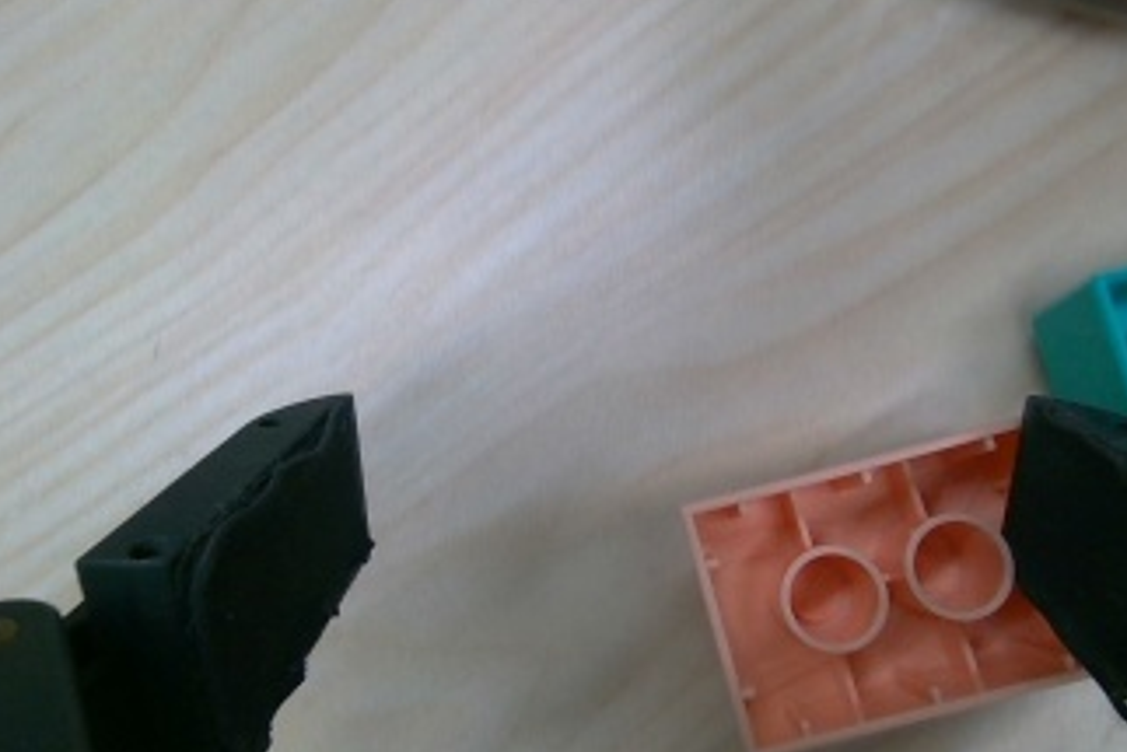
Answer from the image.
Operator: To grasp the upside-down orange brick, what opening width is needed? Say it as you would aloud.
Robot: thirty-nine millimetres
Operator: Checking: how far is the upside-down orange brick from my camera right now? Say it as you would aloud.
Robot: one hundred two millimetres
